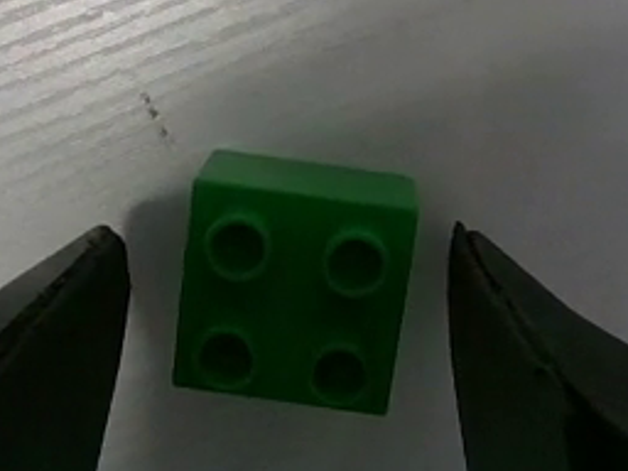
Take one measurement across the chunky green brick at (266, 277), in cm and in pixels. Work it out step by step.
Actual size ~ 3.1 cm
Edge pixels: (184, 266), (403, 297)
Size in the image = sqrt((403 - 184)**2 + (297 - 266)**2) = 221 px
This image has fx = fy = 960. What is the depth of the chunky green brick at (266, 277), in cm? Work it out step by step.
Depth = focal length * actual size / size in the image = 960 * 3.1 / 221 = 13.5 cm
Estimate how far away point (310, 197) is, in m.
0.131
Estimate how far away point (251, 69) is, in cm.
14.8
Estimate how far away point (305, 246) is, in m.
0.133
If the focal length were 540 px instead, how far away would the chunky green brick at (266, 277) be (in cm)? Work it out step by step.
Depth = focal length * actual size / size in the image = 540 * 3.1 / 221 = 7.6 cm
